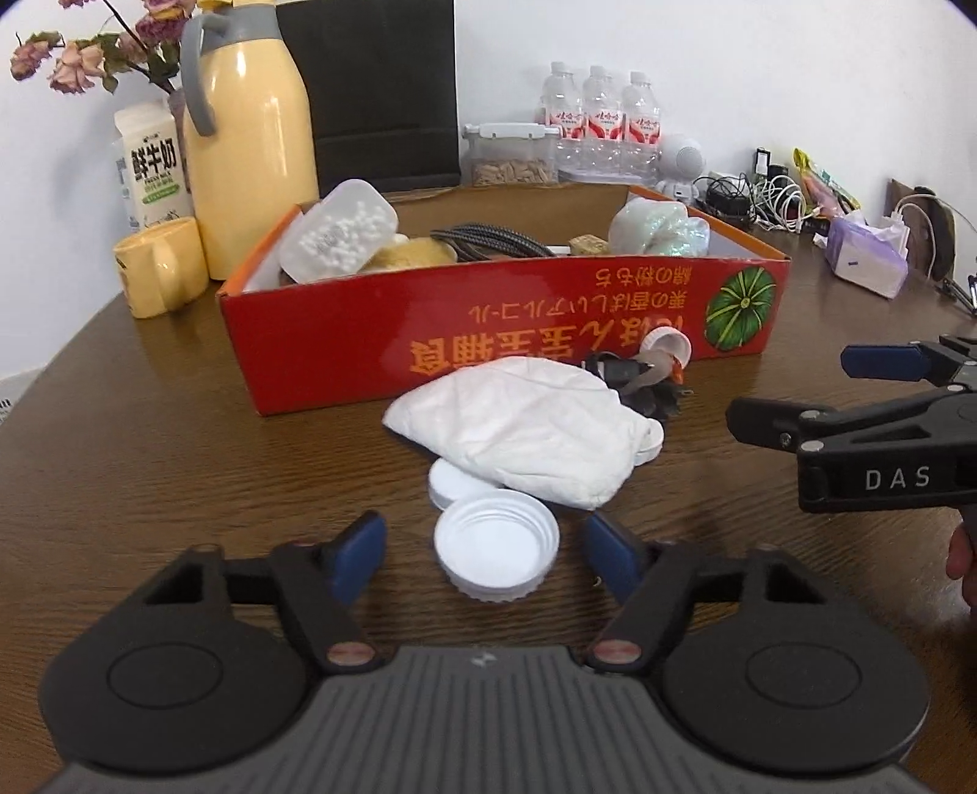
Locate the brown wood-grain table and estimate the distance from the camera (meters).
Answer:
(153,440), 0.210 metres
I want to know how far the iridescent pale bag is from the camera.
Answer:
0.243 metres
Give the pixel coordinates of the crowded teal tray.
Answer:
not in the image
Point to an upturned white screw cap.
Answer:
(495,541)
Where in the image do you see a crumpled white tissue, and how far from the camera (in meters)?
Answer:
(526,427), 0.184 metres
